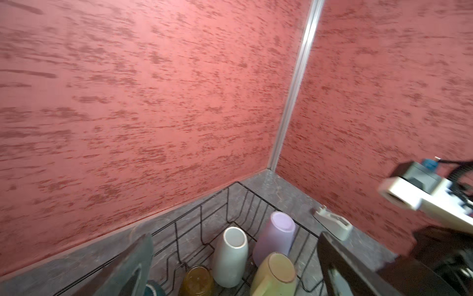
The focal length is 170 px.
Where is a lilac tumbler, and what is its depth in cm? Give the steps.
Position in the image: (276, 238)
Edges: (259, 235), (291, 247)
Size in the image = √((291 − 259)² + (247 − 235)²) = 34 px
True size ≈ 7.9 cm
Distance from the camera = focal length × true size / size in the image = 170 × 7.9 / 34 = 39.5 cm
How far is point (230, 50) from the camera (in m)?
0.503
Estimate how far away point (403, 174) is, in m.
0.198
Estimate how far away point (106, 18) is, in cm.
30.3
